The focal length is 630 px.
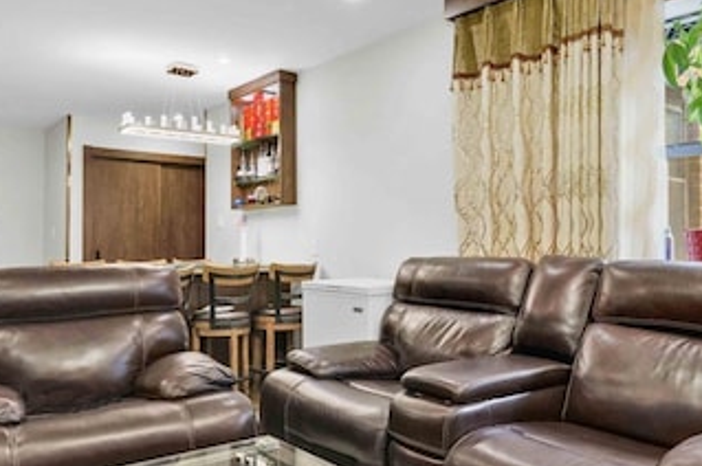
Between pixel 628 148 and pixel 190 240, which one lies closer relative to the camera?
pixel 628 148

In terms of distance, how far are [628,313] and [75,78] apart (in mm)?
4910

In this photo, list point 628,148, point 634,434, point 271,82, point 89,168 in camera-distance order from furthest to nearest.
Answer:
point 89,168 > point 271,82 > point 628,148 > point 634,434

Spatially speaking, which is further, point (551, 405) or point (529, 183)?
point (529, 183)

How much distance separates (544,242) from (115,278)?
2189mm

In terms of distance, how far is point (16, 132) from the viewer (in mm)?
7489

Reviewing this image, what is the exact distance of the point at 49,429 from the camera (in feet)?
6.81

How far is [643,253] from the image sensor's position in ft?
10.1

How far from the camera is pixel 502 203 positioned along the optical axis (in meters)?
3.65

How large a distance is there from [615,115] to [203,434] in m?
2.40

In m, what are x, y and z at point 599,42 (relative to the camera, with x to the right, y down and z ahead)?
(1.23, -0.94, 3.21)

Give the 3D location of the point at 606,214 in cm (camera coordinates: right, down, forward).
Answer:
(126, -9, 316)

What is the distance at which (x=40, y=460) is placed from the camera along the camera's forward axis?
1.97 metres

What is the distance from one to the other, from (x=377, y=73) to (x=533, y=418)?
10.1 feet

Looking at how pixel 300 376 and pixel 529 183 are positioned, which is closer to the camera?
pixel 300 376

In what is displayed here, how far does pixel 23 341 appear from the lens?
253 cm

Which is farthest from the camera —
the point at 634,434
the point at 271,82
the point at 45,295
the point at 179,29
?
the point at 271,82

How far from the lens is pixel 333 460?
102 inches

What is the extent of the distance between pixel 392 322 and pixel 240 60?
2947 mm

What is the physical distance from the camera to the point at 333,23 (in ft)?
14.2

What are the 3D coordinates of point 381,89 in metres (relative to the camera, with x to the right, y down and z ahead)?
(0.22, -1.06, 4.70)

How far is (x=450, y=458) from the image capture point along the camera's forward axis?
6.59ft

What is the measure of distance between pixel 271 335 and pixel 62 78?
2944 mm
